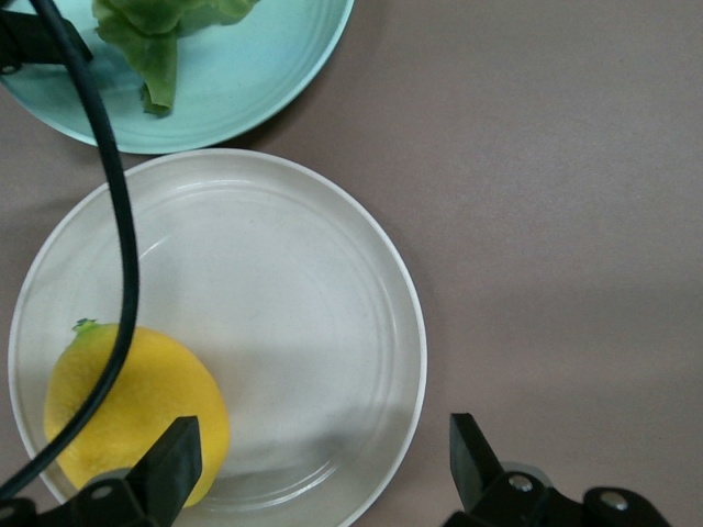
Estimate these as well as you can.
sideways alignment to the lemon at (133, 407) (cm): left: 7.4
